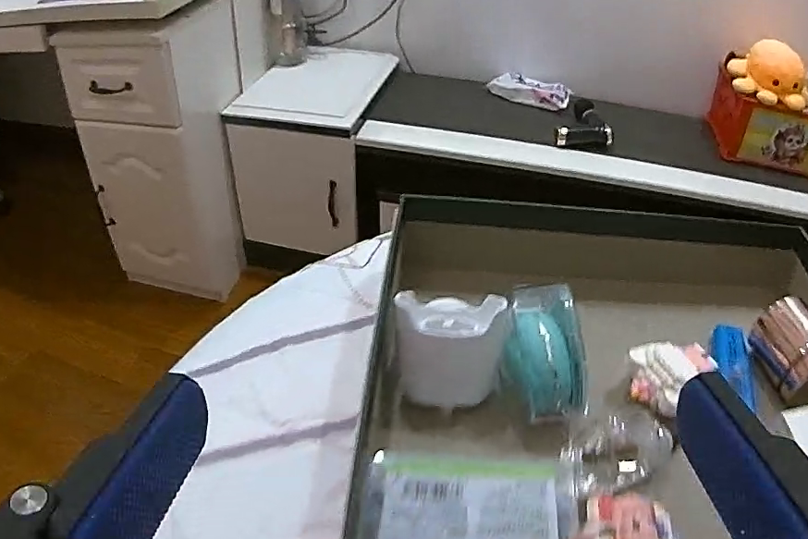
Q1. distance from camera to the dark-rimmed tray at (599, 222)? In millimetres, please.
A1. About 341 mm.

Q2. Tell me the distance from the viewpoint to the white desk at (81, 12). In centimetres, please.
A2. About 87.3 cm.

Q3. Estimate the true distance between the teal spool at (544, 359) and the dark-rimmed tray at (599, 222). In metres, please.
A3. About 0.114 m.

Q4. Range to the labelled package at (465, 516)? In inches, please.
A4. About 8.0 in.

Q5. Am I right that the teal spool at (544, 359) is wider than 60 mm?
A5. No.

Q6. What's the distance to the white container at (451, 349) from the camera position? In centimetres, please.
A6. About 26.1 cm.

